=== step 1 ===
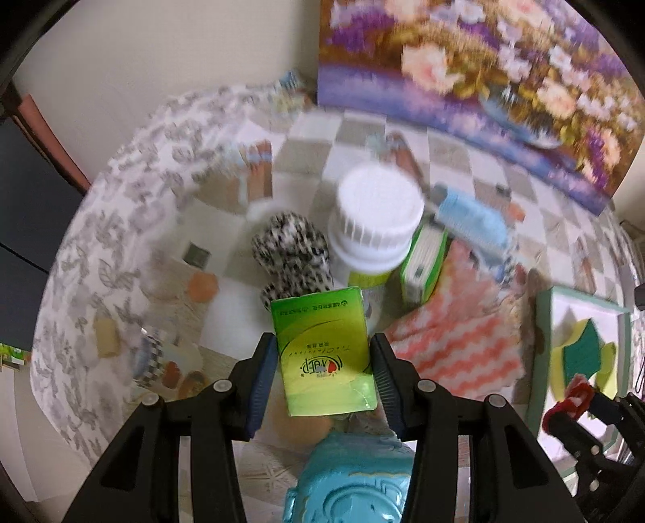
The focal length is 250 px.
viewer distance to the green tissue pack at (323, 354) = 0.12 m
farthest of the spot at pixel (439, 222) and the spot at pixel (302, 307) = the spot at pixel (439, 222)
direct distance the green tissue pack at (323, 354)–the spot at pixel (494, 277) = 0.21 m
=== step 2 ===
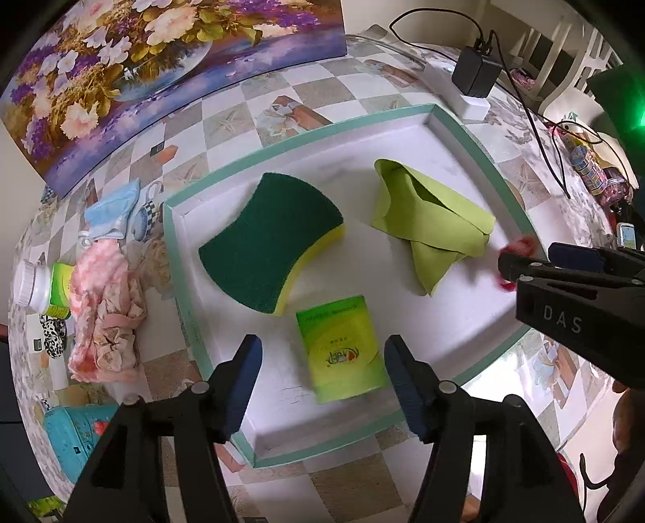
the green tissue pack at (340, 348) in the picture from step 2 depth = 0.15 m
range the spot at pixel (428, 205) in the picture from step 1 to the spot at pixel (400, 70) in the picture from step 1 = 0.20 m
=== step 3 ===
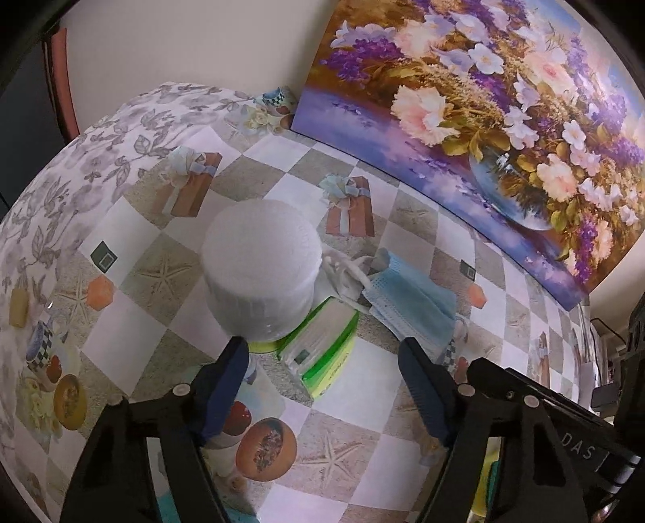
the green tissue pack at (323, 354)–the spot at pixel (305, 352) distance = 0.01 m
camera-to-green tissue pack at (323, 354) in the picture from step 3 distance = 0.12 m
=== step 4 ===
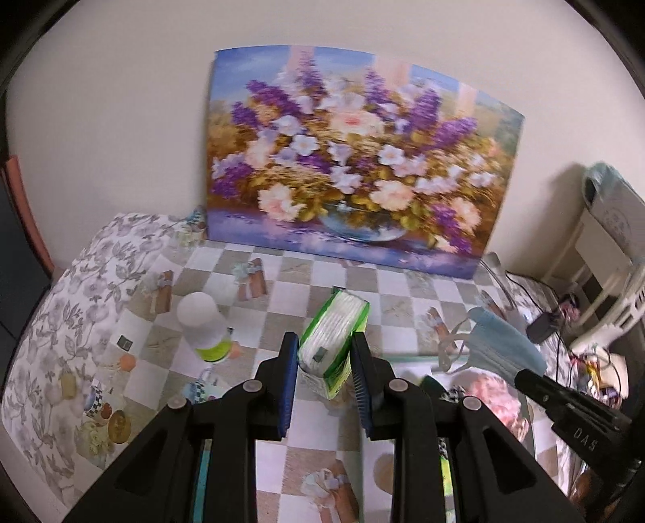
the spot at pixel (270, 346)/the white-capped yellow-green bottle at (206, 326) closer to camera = the white-capped yellow-green bottle at (206, 326)
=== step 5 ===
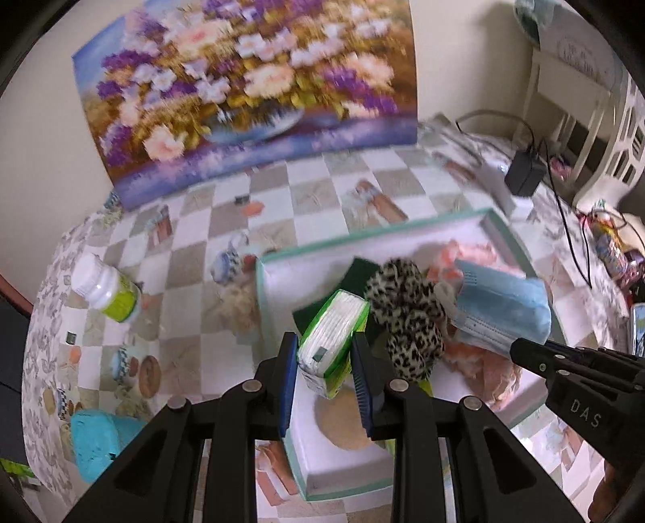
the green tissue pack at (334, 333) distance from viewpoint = 0.12 m
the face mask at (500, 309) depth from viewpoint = 0.15 m
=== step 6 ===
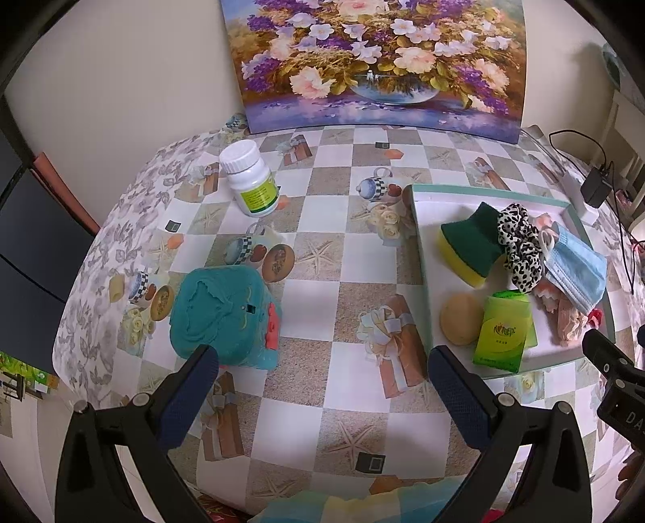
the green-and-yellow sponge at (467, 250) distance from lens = 0.23 m
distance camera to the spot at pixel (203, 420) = 0.21 m
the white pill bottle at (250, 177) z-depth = 0.27 m
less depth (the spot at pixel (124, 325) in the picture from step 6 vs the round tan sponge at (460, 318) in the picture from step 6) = the round tan sponge at (460, 318) in the picture from step 6
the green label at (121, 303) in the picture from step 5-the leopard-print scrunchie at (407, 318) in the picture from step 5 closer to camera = the leopard-print scrunchie
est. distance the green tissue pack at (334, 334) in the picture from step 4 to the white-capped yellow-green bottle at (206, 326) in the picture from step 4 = 0.19 m
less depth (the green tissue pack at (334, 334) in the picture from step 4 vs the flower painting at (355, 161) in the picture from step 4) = the green tissue pack
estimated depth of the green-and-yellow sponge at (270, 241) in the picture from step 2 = 0.17 m
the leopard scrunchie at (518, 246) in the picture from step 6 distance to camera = 0.20 m
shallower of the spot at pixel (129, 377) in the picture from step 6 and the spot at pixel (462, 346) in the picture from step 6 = the spot at pixel (462, 346) in the picture from step 6
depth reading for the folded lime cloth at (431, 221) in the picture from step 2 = 0.17 m
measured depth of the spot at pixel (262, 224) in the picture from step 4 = 0.47 m
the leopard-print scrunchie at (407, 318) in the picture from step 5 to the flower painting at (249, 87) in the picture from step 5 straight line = 0.38 m
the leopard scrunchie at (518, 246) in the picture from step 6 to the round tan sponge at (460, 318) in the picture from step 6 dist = 0.11 m
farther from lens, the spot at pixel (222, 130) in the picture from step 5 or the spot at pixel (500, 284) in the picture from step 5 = the spot at pixel (222, 130) in the picture from step 5
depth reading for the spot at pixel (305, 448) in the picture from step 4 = 0.25 m
